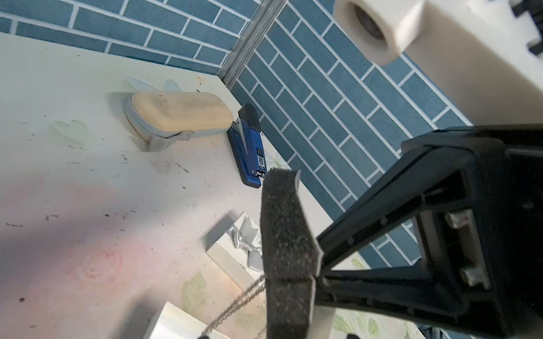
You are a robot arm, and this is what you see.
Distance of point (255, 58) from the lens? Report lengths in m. 0.697 m
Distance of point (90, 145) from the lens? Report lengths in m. 0.320 m
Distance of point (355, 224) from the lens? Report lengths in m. 0.106 m
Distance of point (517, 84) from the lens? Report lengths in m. 0.088 m
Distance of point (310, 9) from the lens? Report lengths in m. 0.618 m
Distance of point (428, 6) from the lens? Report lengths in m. 0.089 m
